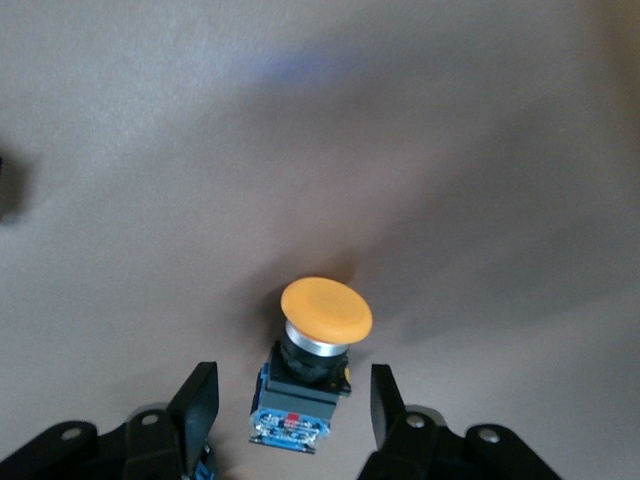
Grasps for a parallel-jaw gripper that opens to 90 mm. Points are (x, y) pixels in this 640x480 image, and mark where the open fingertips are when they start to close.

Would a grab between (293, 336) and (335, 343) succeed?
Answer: No

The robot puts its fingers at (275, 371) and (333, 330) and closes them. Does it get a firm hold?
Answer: No

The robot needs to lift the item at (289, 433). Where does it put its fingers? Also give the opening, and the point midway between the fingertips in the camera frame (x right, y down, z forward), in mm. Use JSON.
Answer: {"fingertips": [[245, 338], [369, 368]], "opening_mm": 61, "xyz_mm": [-7, 54, 184]}

